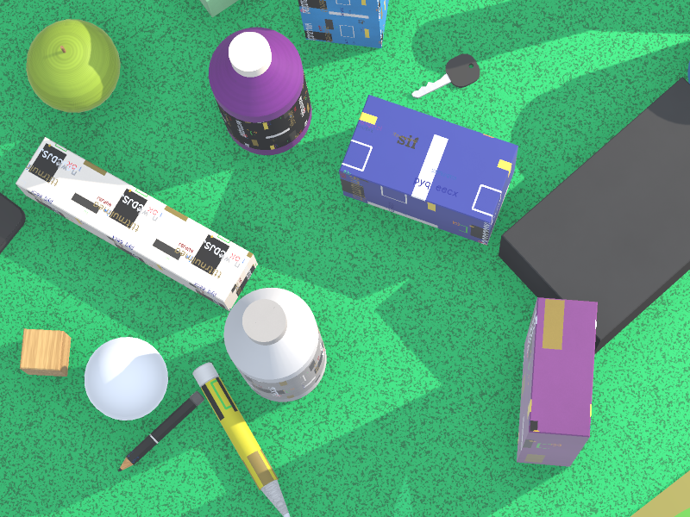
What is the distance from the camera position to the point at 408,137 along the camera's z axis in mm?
1318

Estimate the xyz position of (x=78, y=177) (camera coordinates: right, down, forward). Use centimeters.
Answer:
(-20.5, -6.3, 135.9)

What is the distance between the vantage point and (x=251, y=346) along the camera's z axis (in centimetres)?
122.5

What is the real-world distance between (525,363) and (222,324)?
0.784 ft

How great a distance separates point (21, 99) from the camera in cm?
141.5

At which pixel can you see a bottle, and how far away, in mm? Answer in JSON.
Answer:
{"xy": [260, 90], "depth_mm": 1282}

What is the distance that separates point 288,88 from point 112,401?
26.5 centimetres

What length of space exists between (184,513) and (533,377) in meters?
0.320

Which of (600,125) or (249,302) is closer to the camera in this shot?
(249,302)

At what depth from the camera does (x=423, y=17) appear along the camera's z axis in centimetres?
141.4

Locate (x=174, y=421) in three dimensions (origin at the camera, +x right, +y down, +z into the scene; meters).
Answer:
(-0.130, 0.124, 1.341)

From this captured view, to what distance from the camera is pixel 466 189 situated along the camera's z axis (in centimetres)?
130.7

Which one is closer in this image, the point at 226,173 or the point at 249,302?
the point at 249,302

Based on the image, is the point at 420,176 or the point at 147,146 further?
the point at 147,146

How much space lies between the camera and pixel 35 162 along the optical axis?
53.67 inches

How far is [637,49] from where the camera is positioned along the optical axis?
4.588ft

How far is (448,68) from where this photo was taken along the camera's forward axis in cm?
139.9

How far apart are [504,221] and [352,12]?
20.1cm

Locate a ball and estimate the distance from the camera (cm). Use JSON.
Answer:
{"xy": [126, 378], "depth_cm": 129.7}
